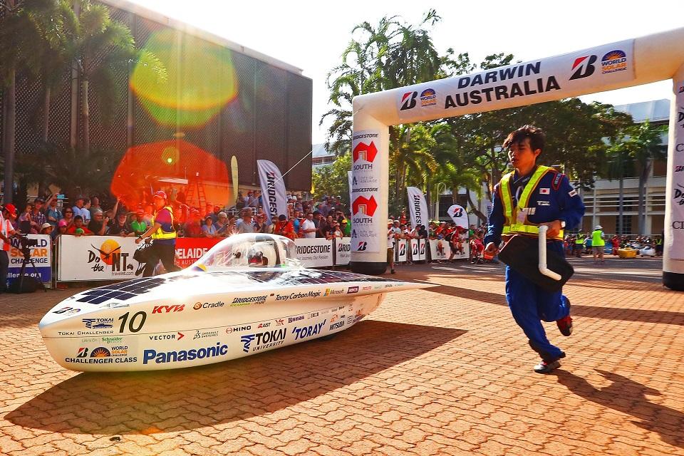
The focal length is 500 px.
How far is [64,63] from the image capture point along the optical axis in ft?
68.5

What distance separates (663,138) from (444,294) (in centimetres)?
5967

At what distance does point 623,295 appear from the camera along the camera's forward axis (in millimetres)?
11047

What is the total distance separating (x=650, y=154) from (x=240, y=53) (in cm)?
4452

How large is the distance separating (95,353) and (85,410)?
54 centimetres

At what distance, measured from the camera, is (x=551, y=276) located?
4.33 metres

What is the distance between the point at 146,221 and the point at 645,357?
10.7 meters

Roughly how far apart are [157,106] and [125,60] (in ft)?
35.3

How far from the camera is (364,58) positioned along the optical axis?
1053 inches

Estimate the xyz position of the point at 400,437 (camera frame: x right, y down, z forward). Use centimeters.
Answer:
(37, 132, 316)

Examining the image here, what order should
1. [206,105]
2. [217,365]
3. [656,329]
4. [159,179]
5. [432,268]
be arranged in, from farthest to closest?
[206,105]
[159,179]
[432,268]
[656,329]
[217,365]

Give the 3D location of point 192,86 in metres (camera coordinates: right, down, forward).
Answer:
(-10.46, -9.91, 35.12)

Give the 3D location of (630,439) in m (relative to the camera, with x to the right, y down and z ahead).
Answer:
(1.80, 1.33, 3.14)

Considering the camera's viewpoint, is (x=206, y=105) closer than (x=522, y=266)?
No

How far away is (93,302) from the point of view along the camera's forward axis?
4141 mm

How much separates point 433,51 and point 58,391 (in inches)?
989

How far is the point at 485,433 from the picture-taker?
3.23 metres

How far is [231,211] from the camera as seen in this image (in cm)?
2375

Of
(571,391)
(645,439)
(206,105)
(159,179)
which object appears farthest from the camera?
(206,105)

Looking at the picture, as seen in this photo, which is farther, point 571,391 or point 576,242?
point 576,242

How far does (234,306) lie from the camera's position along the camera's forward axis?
14.9 feet

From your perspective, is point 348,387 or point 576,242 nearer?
point 348,387

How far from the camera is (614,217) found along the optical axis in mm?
61719
